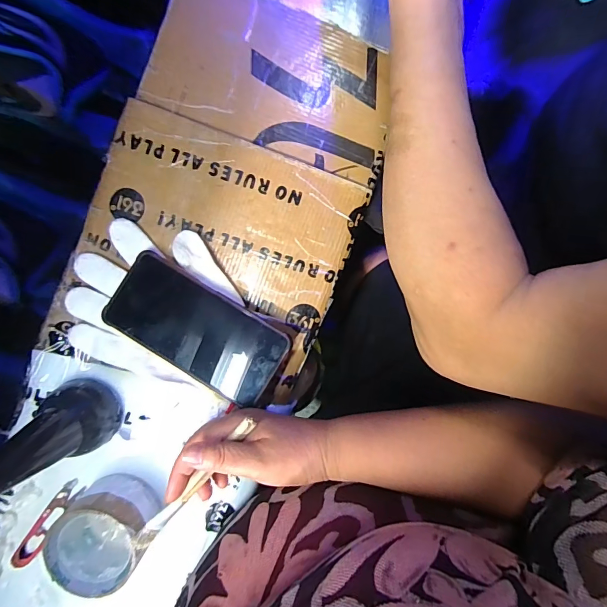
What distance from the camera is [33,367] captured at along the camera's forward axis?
0.397 m

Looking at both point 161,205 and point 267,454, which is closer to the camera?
point 267,454

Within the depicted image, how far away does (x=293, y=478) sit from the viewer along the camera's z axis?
0.302 metres

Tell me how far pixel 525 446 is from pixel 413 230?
0.182 m

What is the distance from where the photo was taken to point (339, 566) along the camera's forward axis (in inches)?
9.59

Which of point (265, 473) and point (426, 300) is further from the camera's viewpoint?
point (265, 473)

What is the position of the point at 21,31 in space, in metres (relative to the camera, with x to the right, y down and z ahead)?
(-0.281, -0.271, 0.388)

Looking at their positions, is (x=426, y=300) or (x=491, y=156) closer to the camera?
(x=426, y=300)

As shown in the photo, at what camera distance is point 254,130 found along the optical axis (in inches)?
14.35

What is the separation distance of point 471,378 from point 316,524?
0.560 ft

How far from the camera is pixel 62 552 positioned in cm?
37.7

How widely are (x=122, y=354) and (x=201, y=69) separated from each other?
0.278 m

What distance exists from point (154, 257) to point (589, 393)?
1.137 feet

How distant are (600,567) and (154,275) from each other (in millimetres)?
362

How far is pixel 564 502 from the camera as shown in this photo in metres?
0.228

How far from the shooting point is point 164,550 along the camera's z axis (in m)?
0.485

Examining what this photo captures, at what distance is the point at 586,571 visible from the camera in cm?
18.8

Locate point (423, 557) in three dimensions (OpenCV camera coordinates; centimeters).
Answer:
(6.8, 14.4, 22.5)

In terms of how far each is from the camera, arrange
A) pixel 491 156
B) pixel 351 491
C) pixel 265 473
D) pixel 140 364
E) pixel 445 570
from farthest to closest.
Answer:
pixel 491 156 > pixel 140 364 > pixel 351 491 > pixel 265 473 > pixel 445 570

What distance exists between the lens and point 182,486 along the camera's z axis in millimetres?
320

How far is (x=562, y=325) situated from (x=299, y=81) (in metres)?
0.305

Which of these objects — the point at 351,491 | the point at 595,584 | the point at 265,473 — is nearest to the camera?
the point at 595,584

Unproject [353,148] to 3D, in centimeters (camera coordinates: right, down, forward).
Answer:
(4.7, -14.7, 36.1)
